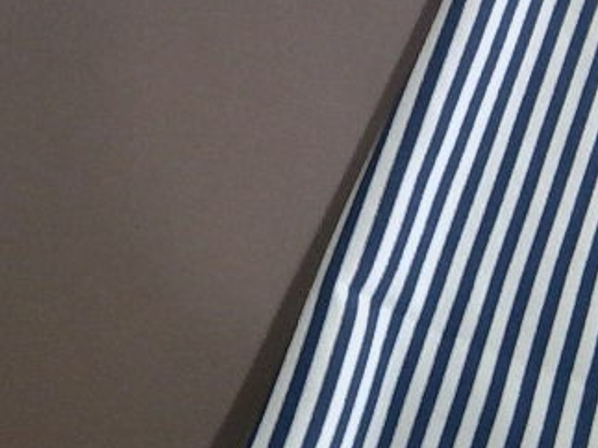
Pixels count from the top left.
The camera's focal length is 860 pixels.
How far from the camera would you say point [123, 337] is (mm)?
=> 184 mm.
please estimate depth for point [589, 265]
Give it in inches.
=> 7.8 in.
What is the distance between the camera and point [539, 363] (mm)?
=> 192 mm.
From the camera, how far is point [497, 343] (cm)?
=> 19.2 cm.
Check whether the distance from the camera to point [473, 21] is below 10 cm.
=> No.
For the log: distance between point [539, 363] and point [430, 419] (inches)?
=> 1.1 in.
